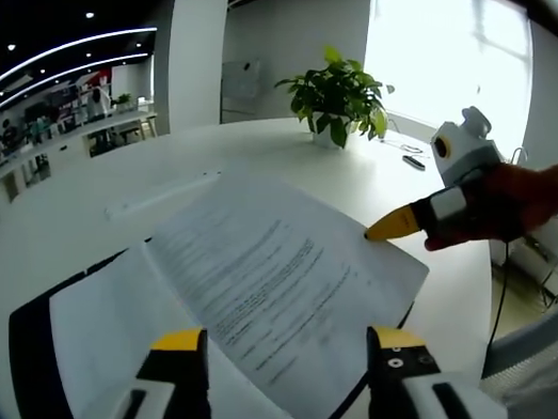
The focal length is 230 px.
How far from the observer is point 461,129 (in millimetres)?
166

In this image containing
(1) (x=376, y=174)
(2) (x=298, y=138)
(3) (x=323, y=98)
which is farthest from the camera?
(2) (x=298, y=138)

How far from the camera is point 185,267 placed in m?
0.237

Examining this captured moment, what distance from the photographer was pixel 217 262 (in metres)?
0.248

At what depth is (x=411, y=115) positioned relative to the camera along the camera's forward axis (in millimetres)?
1845

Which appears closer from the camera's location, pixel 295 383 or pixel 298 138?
pixel 295 383

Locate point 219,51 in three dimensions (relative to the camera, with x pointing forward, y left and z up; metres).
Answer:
(2.304, 0.775, 2.034)

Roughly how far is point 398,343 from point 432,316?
0.190 metres

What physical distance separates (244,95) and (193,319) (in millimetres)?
3349

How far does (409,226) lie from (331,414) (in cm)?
17.1

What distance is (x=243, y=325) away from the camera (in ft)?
0.605

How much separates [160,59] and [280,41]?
1.542 meters

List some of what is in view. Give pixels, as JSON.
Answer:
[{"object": "large bright window", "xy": [444, 46]}]

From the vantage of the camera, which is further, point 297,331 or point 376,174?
point 376,174

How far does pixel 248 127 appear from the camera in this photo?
1.014 metres

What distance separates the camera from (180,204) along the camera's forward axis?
1.245 ft

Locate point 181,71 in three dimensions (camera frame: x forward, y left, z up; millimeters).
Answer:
(2115, 1145, 1649)

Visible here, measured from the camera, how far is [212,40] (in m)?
2.143
